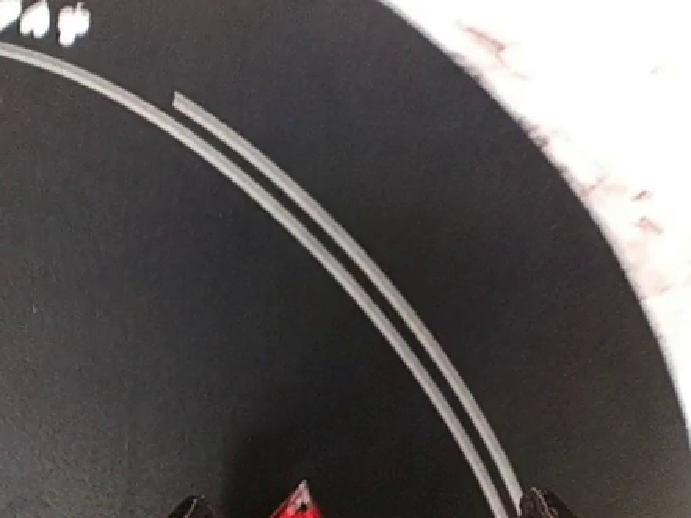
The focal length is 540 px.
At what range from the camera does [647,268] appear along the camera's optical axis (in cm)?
11.3

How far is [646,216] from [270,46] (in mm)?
95

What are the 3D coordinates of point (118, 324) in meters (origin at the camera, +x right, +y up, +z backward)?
(-0.047, -0.014, -0.105)

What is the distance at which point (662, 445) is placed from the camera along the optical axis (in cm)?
10.8

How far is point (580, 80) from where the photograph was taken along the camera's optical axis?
0.382ft

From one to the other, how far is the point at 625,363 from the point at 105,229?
0.117 metres

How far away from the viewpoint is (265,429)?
0.104m

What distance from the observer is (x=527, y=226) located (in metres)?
0.110

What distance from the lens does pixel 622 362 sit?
0.109 metres

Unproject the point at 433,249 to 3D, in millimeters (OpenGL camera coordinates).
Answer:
(18, 2, -109)

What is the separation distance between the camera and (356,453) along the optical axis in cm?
10.5

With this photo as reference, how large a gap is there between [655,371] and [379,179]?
7.7 cm

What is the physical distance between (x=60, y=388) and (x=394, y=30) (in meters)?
0.107

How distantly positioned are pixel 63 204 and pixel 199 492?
2.66 inches

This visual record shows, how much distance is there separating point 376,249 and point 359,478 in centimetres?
4.7

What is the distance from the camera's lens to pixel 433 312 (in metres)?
0.108

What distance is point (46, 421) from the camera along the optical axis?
0.102m

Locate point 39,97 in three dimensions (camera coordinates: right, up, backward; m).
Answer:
(-0.071, 0.037, -0.108)
